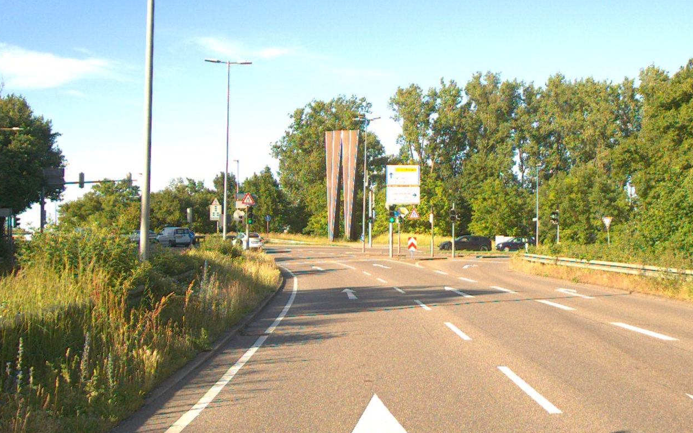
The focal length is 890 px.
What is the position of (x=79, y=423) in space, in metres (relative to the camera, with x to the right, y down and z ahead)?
(-2.08, 1.55, 7.02)

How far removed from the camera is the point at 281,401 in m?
8.43

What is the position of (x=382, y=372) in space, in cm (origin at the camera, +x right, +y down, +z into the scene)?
(41, 172, 1021)

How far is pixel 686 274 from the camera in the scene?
901 inches

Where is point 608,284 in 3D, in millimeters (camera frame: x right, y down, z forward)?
(8474, 2084, 28397)

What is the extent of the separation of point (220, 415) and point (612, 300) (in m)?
15.7

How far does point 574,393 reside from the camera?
28.2 feet

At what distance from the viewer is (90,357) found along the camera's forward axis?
31.4 feet

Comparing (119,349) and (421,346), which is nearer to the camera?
(119,349)

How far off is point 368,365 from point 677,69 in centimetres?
4707

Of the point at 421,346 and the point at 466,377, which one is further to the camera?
the point at 421,346

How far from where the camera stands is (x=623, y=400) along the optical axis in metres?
8.35

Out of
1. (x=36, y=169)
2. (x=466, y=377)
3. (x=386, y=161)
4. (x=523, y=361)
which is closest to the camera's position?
(x=466, y=377)

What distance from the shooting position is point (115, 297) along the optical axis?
35.1 ft

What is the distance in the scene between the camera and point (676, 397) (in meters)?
8.42

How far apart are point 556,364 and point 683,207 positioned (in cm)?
2368

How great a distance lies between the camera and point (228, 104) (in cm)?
4608

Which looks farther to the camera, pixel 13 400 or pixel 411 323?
pixel 411 323

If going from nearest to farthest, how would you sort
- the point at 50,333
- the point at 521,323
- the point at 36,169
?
the point at 50,333, the point at 521,323, the point at 36,169

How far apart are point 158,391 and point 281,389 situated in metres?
1.24

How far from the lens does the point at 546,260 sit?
121ft

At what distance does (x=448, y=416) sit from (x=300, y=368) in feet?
10.7

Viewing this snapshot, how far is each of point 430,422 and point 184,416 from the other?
2128mm
